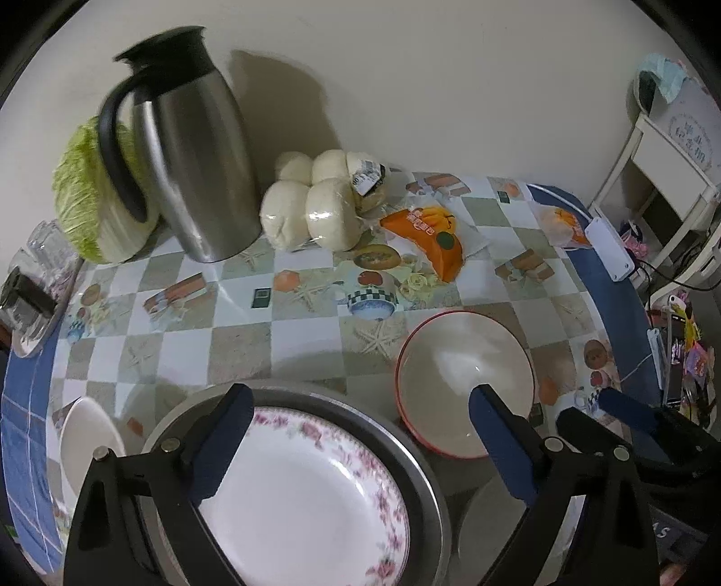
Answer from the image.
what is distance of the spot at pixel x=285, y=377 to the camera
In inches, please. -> about 9.4 inches
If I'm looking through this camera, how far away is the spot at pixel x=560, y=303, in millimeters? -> about 290 millimeters
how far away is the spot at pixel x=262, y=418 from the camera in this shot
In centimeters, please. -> about 17.7 centimeters
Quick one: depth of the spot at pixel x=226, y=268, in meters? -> about 0.300 meters
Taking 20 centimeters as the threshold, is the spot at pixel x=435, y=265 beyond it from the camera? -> yes
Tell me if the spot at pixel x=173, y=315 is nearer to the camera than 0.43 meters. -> yes
